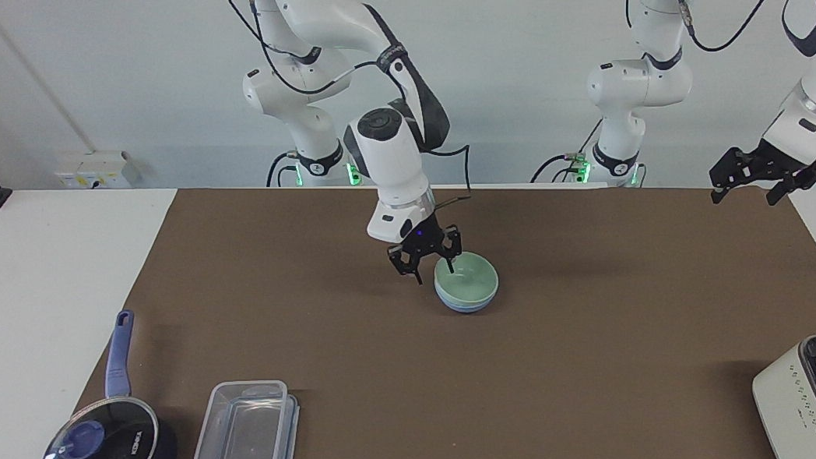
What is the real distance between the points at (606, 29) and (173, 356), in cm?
154.1
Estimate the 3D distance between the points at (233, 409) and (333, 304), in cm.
27.9
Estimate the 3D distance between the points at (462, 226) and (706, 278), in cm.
58.0
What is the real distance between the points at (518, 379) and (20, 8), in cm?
182.1
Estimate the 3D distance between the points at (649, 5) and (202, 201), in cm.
112.9
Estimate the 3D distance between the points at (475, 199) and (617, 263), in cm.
38.5
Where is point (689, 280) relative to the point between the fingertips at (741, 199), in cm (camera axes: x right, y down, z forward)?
6.2, 13.0, 31.6
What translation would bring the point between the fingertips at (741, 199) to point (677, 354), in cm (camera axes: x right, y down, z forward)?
-1.3, 28.0, 20.9
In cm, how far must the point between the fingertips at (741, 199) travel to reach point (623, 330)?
35.7
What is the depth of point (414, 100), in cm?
79.9
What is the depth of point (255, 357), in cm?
95.5
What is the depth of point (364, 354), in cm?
96.6
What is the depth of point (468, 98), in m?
1.754
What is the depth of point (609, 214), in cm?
120.3
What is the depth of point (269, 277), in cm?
107.0
